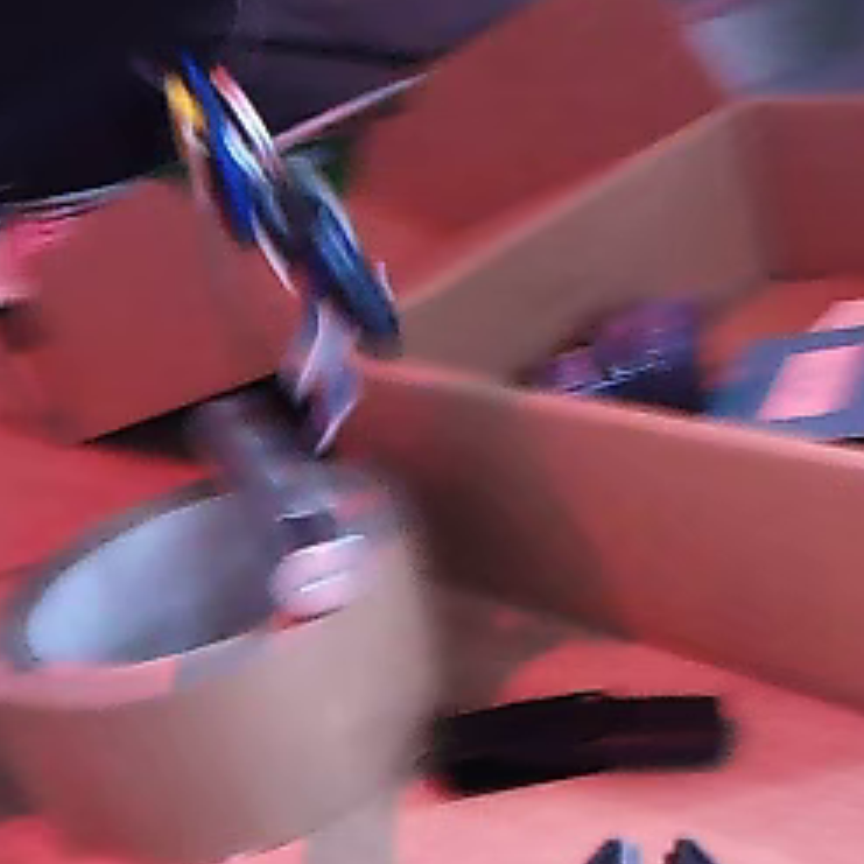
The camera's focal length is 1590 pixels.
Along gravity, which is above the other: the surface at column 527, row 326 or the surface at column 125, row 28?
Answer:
The surface at column 125, row 28 is higher.
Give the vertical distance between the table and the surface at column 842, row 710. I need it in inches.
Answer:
Its height is 0.0 inches.
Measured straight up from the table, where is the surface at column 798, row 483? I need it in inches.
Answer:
It's 2.4 inches up.
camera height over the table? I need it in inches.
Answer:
The camera is at 8.9 inches.
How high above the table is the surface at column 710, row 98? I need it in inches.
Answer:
Its height is 2.6 inches.
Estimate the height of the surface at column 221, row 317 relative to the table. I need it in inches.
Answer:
Its height is 2.7 inches.
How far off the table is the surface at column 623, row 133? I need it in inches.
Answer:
It's 2.1 inches up.
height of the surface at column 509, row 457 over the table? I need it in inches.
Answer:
It's 2.0 inches up.
